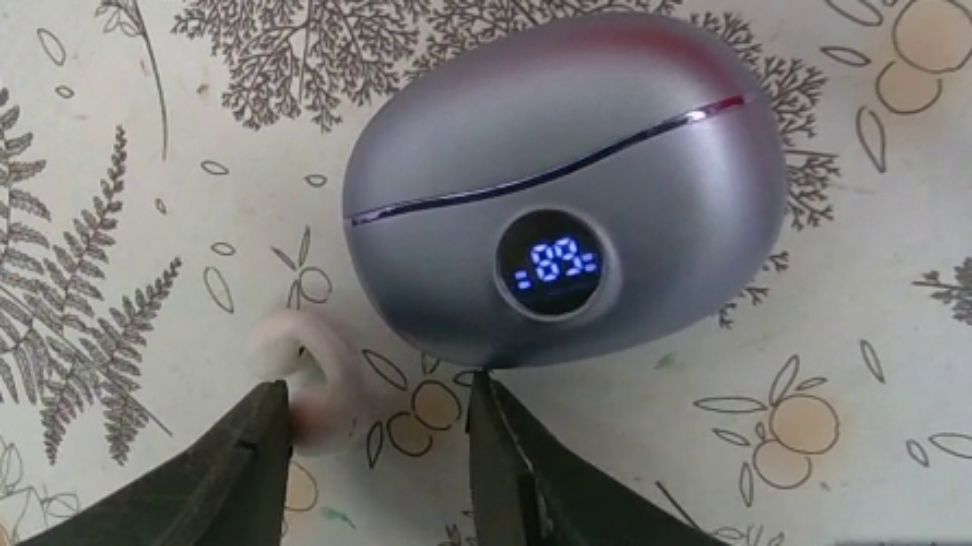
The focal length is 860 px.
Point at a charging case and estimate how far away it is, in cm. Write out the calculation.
Location: (569, 193)
Endpoints: (348, 245), (778, 138)
Span in the image = sqrt((778 - 348)^2 + (245 - 138)^2) = 443 px
Physical span ≈ 6.1 cm
Distance = focal length * physical span / span in the image = 860 * 6.1 / 443 = 11.8 cm
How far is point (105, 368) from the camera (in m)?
0.18
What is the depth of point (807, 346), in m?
0.13
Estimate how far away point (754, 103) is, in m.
0.11
